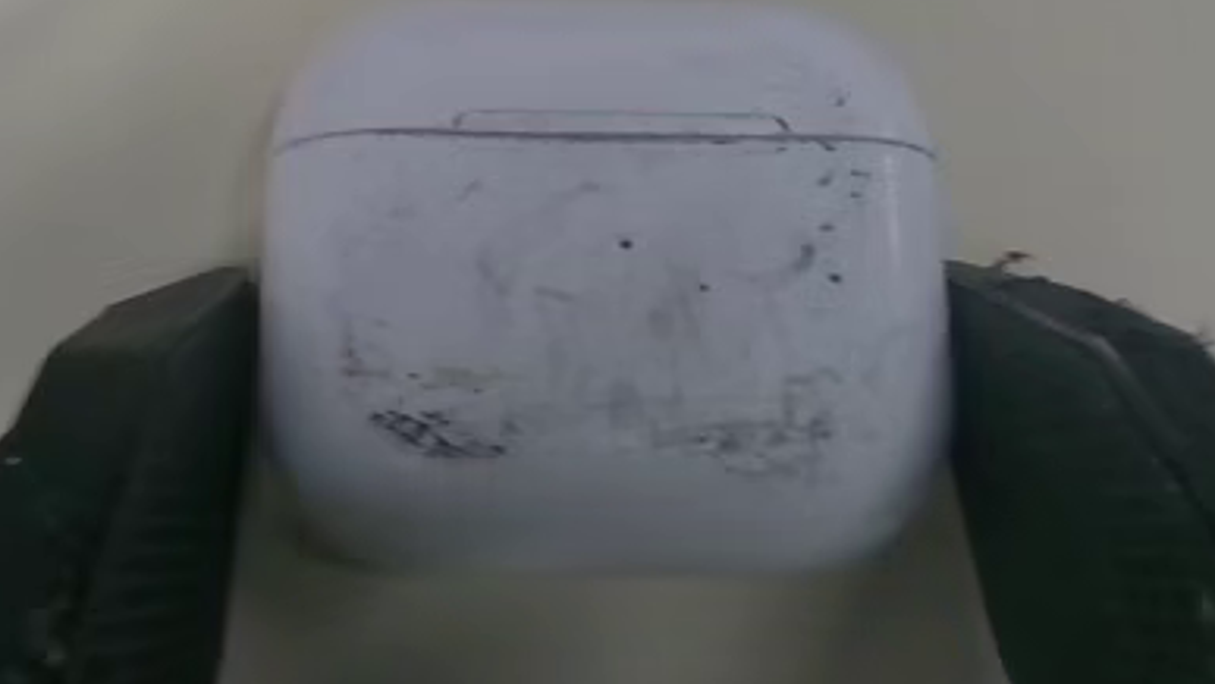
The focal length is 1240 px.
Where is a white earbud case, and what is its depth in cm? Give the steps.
Location: (607, 302)
Opposite edges: (262, 285), (943, 285)
Size in the image = 943 - 262 = 681 px
Physical size ≈ 4.8 cm
Distance from the camera = focal length × physical size / size in the image = 1240 × 4.8 / 681 = 8.7 cm
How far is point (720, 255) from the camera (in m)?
0.083
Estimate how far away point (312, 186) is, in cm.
8.6
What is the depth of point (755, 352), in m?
0.082
